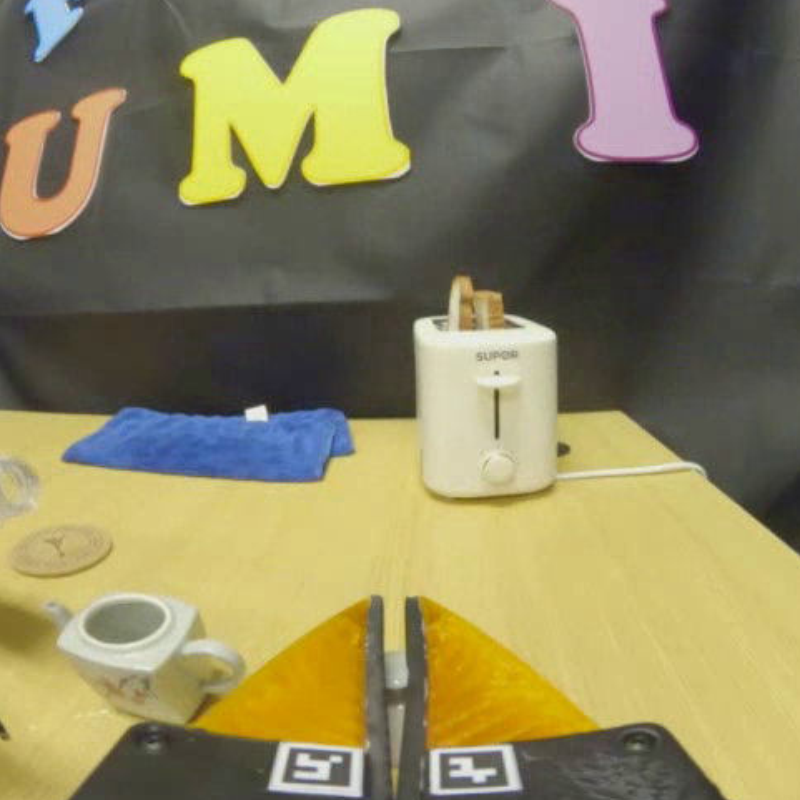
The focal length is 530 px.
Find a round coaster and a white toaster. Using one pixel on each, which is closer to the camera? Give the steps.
Round coaster: at (60, 549), depth ≈ 33.2 cm
White toaster: at (489, 370), depth ≈ 42.7 cm
Compare the depths: 33.2 < 42.7
Closer: round coaster
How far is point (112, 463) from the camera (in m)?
0.539
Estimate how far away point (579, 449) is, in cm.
56.0
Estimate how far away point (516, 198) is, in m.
0.597
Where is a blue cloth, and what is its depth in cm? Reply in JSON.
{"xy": [193, 444], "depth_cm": 58.4}
